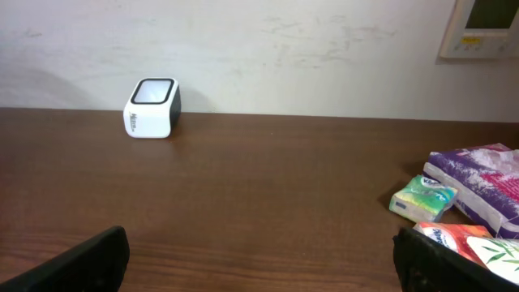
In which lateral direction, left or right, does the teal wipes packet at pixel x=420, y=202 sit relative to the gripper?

right

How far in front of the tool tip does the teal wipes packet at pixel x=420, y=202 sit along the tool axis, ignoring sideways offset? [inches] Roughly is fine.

approximately 7 inches

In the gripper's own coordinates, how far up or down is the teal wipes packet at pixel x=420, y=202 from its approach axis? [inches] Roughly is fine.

down by 5 inches

